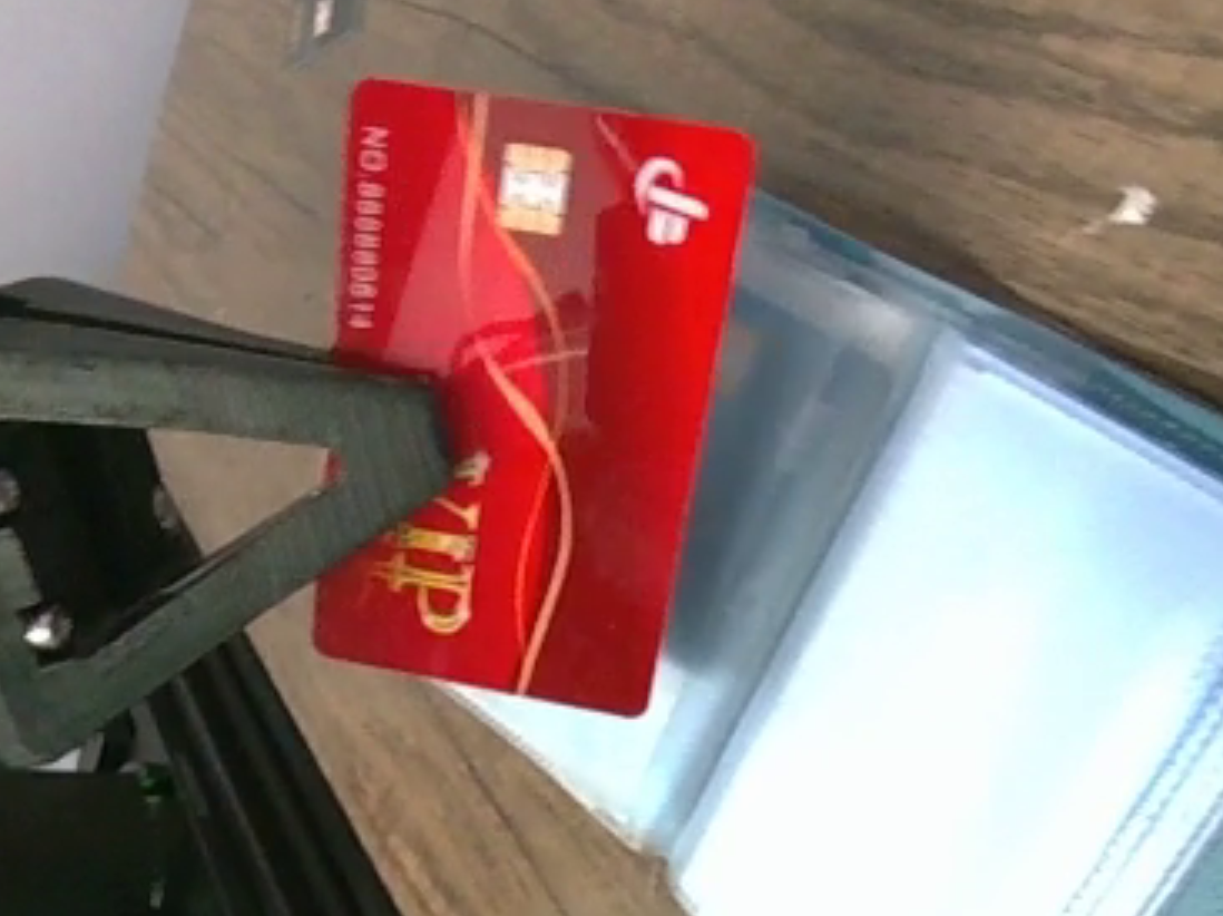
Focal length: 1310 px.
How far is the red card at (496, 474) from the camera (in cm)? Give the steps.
Real size ≈ 8.2 cm
Opposite edges: (462, 680), (557, 106)
Apparent size = sqrt((557 - 462)^2 + (680 - 106)^2) = 582 px
Distance from the camera = focal length * real size / apparent size = 1310 * 8.2 / 582 = 18.5 cm
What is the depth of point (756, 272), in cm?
20.0
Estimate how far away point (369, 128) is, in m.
0.172
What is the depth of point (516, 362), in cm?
17.9
